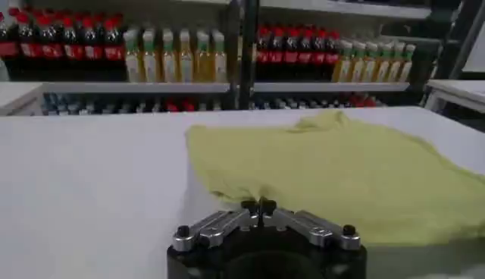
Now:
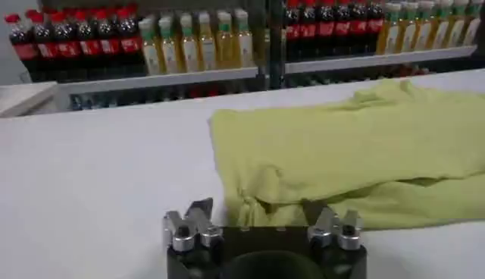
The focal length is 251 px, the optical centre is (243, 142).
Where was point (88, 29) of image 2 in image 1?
[73, 35]
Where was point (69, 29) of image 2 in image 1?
[53, 31]
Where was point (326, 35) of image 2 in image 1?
[290, 62]
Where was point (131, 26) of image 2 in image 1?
[116, 36]
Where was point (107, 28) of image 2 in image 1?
[92, 35]
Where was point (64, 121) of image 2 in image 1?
[59, 124]
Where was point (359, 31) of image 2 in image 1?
[318, 61]
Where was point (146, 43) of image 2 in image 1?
[129, 53]
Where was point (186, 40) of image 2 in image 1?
[166, 54]
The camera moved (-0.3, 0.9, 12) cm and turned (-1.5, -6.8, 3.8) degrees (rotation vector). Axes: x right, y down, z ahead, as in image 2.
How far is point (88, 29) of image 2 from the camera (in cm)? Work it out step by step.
Match in image 1: (73, 35)
Lens distortion: small
With the camera's turn undone = (73, 35) rotated by (1.5, 6.8, -3.8) degrees = (106, 45)
Disparity in x = 106 - 88 = 18 px
Pixels from centre = 106 - 243 = -137 px
Depth = (focal length * move right - pixels from centre * move ahead) / disparity = (251 * (-0.3) - (-137) * 12) / 18 = (-75.3 - (-1644)) / 18 = 1568.7 / 18 = 87.2 cm
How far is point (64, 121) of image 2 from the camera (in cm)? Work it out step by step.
Match in image 1: (59, 124)
Lens distortion: small
With the camera's turn undone = (59, 124) rotated by (1.5, 6.8, -3.8) degrees = (100, 129)
Disparity in x = 100 - 64 = 36 px
Pixels from centre = 100 - 243 = -143 px
Depth = (focal length * move right - pixels from centre * move ahead) / disparity = (251 * (-0.3) - (-143) * 12) / 36 = (-75.3 - (-1716)) / 36 = 1640.7 / 36 = 45.6 cm
